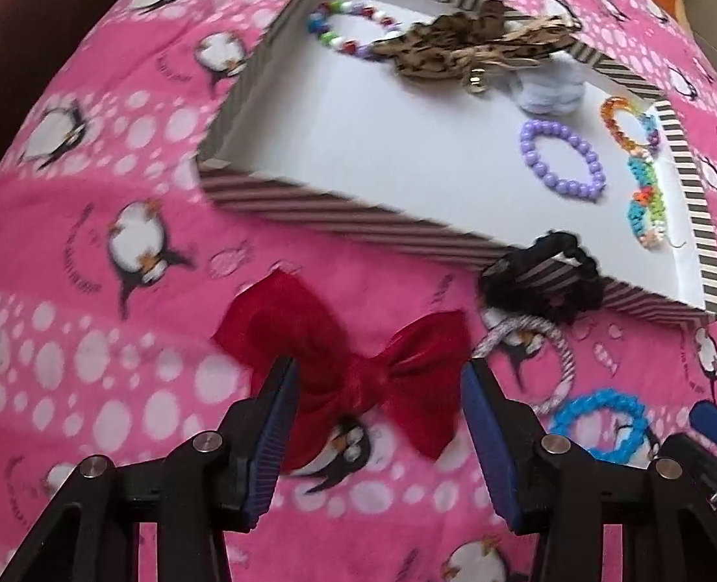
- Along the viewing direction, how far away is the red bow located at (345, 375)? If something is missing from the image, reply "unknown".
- 15 centimeters
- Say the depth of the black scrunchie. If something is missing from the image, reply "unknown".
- 18 centimeters
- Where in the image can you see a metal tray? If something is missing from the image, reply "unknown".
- unknown
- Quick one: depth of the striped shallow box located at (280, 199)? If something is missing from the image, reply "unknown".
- 17 centimeters
